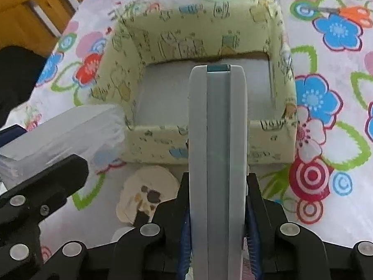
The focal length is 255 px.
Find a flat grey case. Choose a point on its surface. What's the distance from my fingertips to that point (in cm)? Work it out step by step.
Where the fingertips would meet: at (220, 186), depth ≈ 12.9 cm
Flat grey case: at (218, 181), depth ≈ 8.6 cm
Ahead = object depth - fingertip depth = 8.6 - 12.9 = -4.3 cm
Right of the fingertips ≈ -0.1 cm
Down from the fingertips ≈ -1.4 cm
Distance = sqrt(ahead^2 + right^2 + down^2) = sqrt((-4.3)^2 + (-0.1)^2 + (-1.4)^2) = 4.5 cm
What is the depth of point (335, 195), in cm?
24.7
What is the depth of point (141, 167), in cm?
29.4
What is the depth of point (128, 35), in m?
0.293
